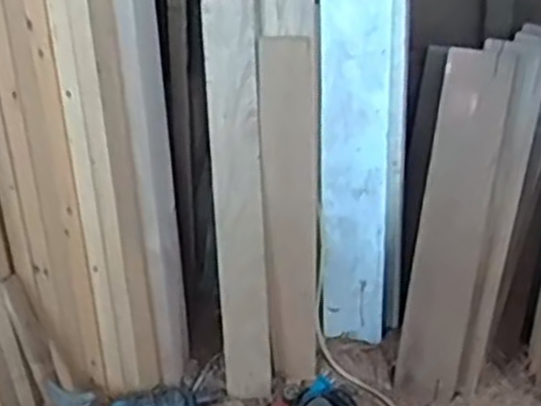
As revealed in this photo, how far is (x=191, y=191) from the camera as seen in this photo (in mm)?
1735

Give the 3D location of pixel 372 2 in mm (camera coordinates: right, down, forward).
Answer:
(177, -347, 1400)

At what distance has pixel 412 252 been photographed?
1559 mm

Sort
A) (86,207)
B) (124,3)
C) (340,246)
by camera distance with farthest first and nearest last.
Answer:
(340,246) > (86,207) > (124,3)

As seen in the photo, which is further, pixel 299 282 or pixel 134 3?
pixel 299 282

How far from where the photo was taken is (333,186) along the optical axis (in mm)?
1552

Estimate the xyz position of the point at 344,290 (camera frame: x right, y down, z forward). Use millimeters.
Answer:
(154, 183, 1652)

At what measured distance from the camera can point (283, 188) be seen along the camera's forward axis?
4.912 ft

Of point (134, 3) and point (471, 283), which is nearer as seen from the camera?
point (134, 3)

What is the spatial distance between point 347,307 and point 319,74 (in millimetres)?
510

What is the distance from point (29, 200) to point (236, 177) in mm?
380

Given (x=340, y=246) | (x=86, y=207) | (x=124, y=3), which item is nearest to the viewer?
(x=124, y=3)

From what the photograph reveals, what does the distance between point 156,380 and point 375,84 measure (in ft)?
2.410

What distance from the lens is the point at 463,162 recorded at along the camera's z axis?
58.27 inches

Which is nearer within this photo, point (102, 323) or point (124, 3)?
point (124, 3)

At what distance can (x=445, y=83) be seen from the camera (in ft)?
4.813

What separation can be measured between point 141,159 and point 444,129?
1.839 ft

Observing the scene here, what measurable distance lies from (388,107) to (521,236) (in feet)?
1.172

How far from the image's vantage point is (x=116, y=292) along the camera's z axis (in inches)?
60.39

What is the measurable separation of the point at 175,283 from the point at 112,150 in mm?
307

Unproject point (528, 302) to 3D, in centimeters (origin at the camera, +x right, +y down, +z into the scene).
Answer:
(52.1, 20.1, 159.9)

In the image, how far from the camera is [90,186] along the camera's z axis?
4.692 feet

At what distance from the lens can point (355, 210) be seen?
61.58 inches
